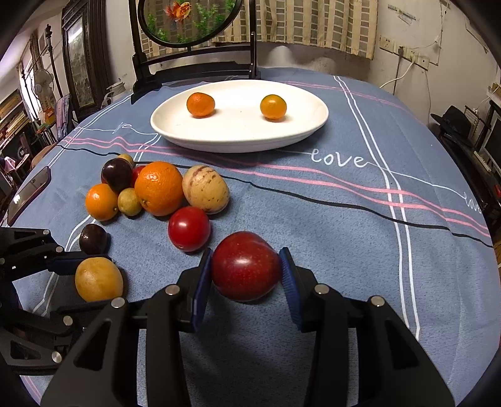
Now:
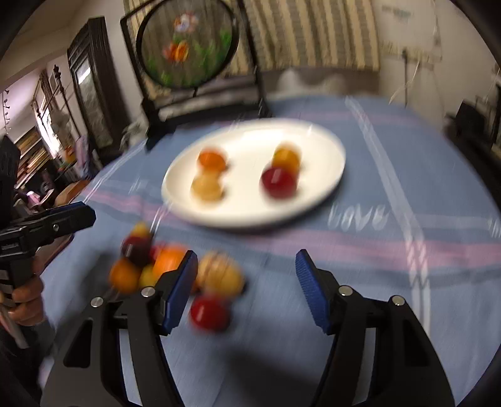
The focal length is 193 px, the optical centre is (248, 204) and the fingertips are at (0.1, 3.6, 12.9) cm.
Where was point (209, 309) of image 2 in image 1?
[192, 221]
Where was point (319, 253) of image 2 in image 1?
[300, 183]
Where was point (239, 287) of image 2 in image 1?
[224, 198]
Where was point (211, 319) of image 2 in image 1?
[194, 229]
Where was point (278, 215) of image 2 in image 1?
[263, 144]
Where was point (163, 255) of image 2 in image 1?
[145, 171]
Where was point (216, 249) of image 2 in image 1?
[201, 165]
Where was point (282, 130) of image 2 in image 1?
[270, 87]
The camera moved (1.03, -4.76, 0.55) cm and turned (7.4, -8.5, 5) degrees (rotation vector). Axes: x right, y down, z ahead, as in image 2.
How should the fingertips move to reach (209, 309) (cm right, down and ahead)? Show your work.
Same point in image 1: (192, 221)
Lens distortion: too large to triangulate
Depth by eye ≈ 12.4 cm
Right of the camera ≈ -2.9 cm
Down from the camera ≈ 7.7 cm
From the fingertips = (right, down, depth) − fingertips = (-2.9, 7.7, 12.4) − (0.1, 3.6, 12.9) = (-3.0, 4.1, -0.5) cm
Between the fingers? no
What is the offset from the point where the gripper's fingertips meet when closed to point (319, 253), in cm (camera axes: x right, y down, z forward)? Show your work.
Same point in image 1: (300, 183)
Lens distortion: too large to triangulate
Depth by eye ≈ 16.1 cm
Right of the camera ≈ 6.4 cm
Down from the camera ≈ 4.4 cm
From the fingertips = (right, down, depth) − fingertips = (6.4, 4.4, 16.1) − (0.1, 3.6, 12.9) = (6.3, 0.8, 3.2) cm
Between the fingers? no
